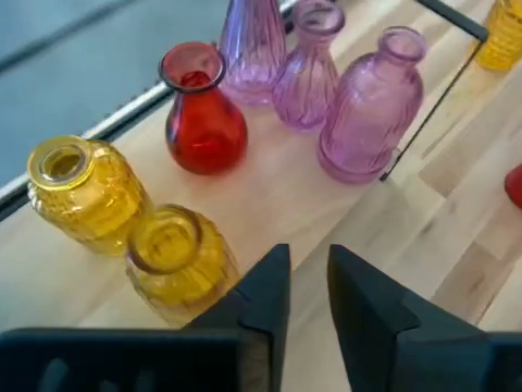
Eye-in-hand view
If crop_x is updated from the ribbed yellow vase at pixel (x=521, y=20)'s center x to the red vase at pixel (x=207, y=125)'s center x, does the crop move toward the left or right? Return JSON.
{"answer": "left"}
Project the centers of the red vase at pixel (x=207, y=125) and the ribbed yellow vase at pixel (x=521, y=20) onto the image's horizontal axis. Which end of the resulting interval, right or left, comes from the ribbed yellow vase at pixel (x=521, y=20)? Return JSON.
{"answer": "right"}
